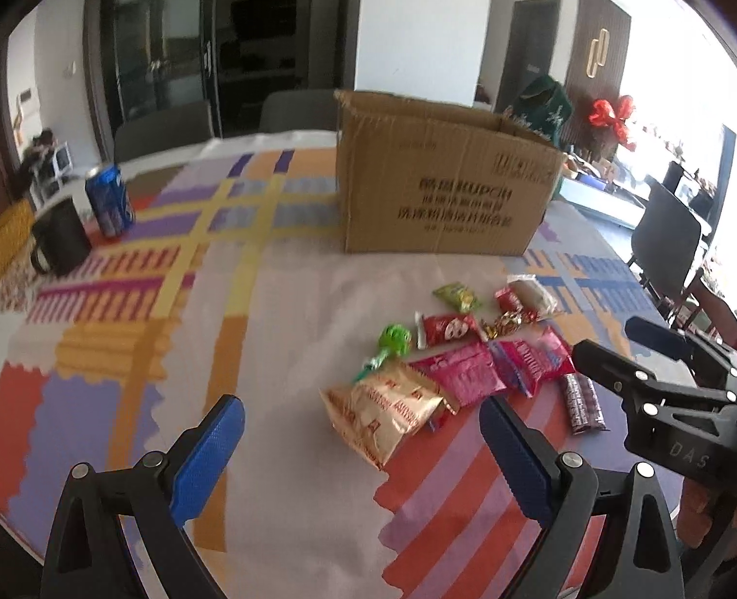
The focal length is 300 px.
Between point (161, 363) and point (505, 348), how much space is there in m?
0.293

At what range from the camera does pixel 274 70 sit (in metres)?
2.367

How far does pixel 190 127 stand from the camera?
0.667m

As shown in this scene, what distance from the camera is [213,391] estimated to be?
196 mm

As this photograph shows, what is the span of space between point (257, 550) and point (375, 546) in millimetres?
73

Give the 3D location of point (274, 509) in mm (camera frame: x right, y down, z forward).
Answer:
(-58, 130, 145)

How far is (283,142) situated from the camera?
596 mm

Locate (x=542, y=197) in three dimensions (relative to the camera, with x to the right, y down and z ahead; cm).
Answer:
(19.3, -11.5, 27.8)

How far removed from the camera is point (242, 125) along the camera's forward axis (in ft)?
9.039

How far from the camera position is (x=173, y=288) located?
26.5 centimetres

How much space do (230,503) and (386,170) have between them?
0.284 m

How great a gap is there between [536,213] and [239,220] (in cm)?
36.4

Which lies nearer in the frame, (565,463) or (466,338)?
(565,463)

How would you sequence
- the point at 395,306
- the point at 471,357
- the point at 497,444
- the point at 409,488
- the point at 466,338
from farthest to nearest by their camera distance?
the point at 395,306 → the point at 466,338 → the point at 471,357 → the point at 409,488 → the point at 497,444

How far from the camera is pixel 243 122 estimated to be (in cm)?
273.8

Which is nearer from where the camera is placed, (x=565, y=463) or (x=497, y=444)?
(x=565, y=463)

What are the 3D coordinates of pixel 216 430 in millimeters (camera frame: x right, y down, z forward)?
(-49, 42, 81)

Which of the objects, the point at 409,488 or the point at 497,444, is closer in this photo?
the point at 497,444

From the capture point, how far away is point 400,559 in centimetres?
12.9

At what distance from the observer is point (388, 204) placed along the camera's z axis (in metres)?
0.274

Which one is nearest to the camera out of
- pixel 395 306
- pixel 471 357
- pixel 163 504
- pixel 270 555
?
pixel 163 504

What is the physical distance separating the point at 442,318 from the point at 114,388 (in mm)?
294

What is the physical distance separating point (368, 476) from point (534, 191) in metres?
0.309
